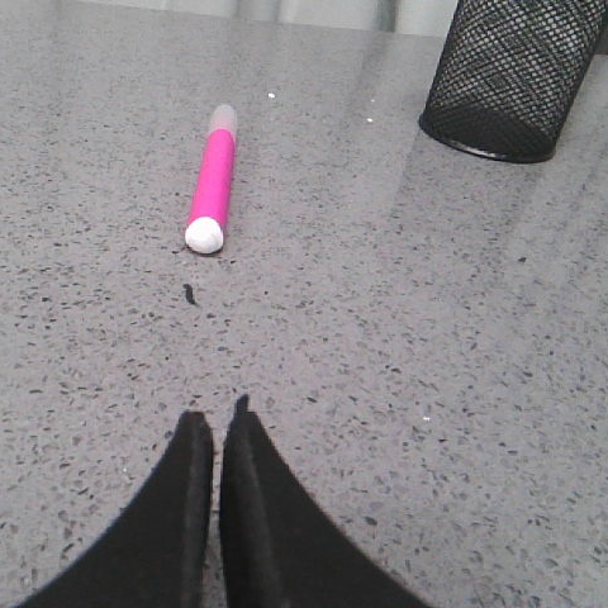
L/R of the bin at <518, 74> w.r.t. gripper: right
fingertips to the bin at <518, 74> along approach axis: 25.1 centimeters
